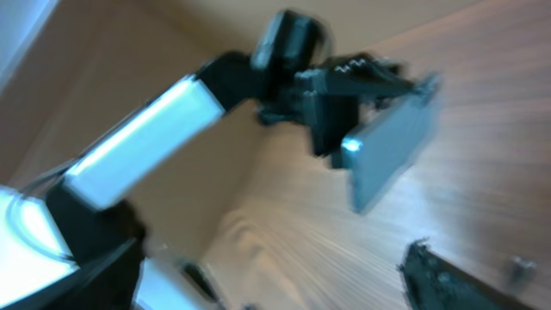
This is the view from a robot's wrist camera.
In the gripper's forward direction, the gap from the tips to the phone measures 122mm.
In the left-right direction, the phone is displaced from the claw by 81mm to the right.
